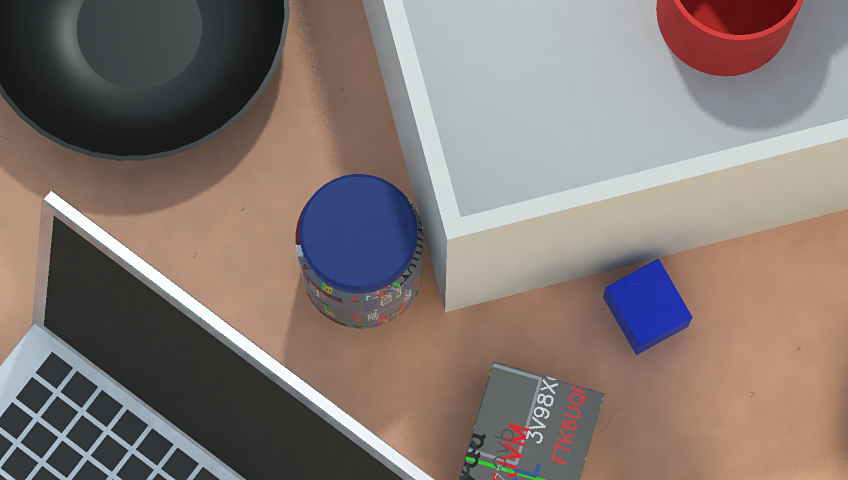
Along the camera's viewing axis, the block at x=647, y=306 is 1.8 m out.
The depth at the jar at x=360, y=251 is 1.8 m.
From where the picture was taken, the spot at pixel x=433, y=441 is about 1.9 m away.
The spot at pixel x=558, y=256 sits 1.8 m from the camera.
The estimated distance from the jar at x=360, y=251 to the block at x=647, y=306 is 0.2 m.
distance from the spot at pixel x=512, y=369 to the spot at pixel x=223, y=114 is roughly 0.2 m
